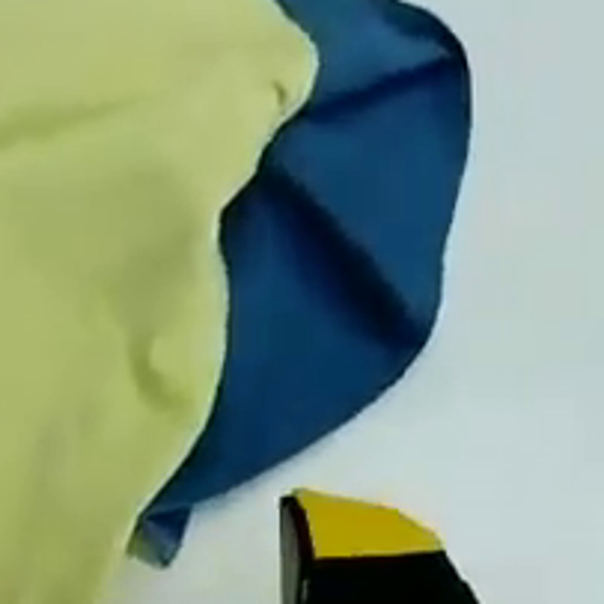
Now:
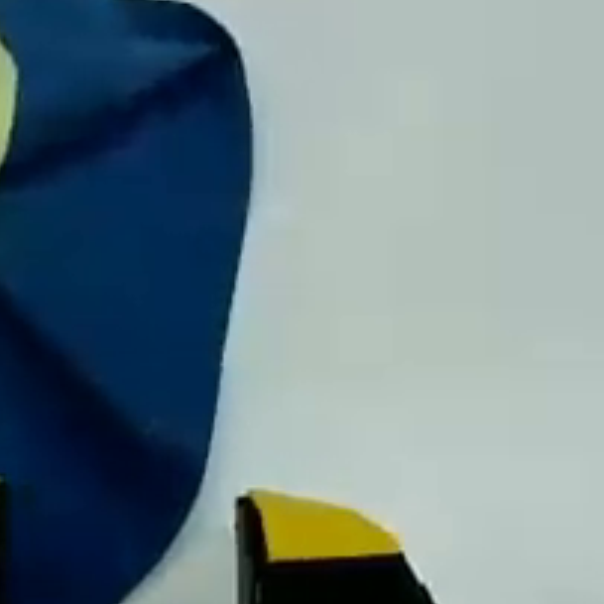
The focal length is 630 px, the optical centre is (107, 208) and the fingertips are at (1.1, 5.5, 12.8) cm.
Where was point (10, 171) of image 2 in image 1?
[285, 130]
